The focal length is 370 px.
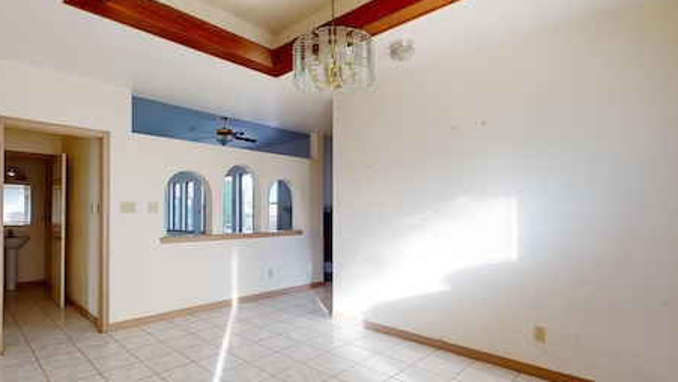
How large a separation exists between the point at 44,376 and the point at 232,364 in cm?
135

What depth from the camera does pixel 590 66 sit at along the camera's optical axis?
2832mm

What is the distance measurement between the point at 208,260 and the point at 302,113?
86.5 inches

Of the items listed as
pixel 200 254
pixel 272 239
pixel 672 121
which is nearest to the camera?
pixel 672 121

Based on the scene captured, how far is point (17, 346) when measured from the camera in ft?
9.07

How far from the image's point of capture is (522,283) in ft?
9.81

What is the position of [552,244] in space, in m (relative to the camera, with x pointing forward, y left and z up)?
(2.89, -1.47, -0.39)

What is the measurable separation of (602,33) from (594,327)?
195 centimetres

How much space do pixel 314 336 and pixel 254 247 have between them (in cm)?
171

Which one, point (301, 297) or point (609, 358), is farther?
point (301, 297)

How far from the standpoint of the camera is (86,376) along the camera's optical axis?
2.36 meters

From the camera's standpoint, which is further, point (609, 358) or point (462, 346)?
point (462, 346)

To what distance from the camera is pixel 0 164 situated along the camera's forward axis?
2659 mm

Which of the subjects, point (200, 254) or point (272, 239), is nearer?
point (200, 254)

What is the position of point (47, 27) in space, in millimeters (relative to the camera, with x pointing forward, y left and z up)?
(2291, 1998, 1116)

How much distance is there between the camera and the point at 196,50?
278cm

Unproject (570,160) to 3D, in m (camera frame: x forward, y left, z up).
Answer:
(2.86, -1.56, 0.20)

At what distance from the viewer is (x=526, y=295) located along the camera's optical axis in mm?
2969

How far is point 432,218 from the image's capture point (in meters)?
3.43

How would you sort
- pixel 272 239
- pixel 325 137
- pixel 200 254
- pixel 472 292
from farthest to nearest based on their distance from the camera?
pixel 325 137
pixel 272 239
pixel 200 254
pixel 472 292

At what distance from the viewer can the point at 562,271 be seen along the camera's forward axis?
9.34ft

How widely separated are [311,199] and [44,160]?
13.5 ft

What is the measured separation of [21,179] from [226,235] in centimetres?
348
